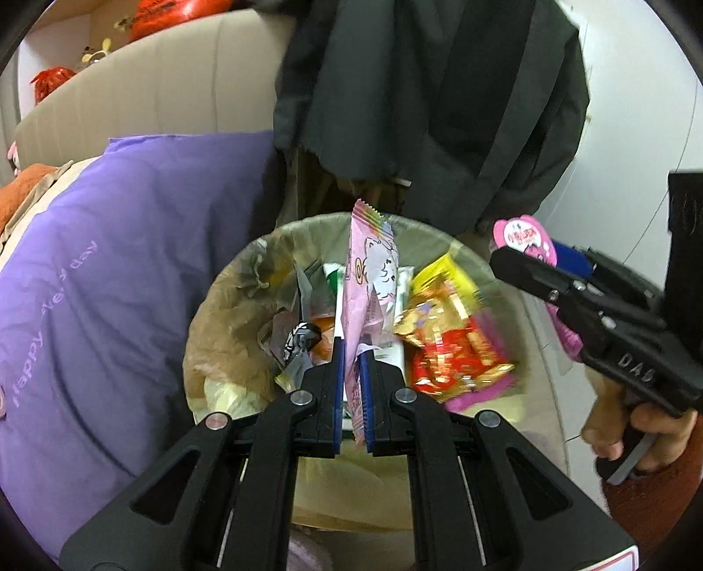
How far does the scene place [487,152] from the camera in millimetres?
352

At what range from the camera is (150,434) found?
0.460 feet

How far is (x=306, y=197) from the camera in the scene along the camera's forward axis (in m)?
1.035

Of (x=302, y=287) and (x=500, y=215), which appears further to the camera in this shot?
(x=500, y=215)

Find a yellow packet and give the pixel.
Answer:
[448,272]

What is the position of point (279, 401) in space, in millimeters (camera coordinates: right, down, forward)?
(-21, 37, 75)

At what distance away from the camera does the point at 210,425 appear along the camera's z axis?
61 millimetres

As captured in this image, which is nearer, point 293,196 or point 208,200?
point 208,200

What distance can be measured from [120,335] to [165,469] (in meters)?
0.215

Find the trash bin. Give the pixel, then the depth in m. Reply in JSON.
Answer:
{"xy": [229, 281], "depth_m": 0.161}

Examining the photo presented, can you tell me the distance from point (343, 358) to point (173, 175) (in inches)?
17.54

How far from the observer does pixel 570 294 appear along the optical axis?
0.089m

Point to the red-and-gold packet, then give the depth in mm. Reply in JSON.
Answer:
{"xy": [457, 352], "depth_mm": 166}

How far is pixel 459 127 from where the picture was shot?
0.339 m

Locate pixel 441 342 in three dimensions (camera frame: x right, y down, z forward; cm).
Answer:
(6.2, 4.2, 17.1)

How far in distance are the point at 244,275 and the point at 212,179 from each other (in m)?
0.271

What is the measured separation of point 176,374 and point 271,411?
6.76 inches

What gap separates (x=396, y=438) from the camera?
64 millimetres

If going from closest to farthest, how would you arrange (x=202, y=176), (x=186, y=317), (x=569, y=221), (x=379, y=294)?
(x=379, y=294) < (x=186, y=317) < (x=202, y=176) < (x=569, y=221)

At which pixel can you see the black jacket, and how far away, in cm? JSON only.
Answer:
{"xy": [440, 110], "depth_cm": 33.5}

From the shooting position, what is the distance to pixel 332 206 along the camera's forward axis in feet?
3.788

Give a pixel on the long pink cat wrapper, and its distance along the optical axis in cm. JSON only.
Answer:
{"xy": [368, 281], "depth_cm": 11.6}
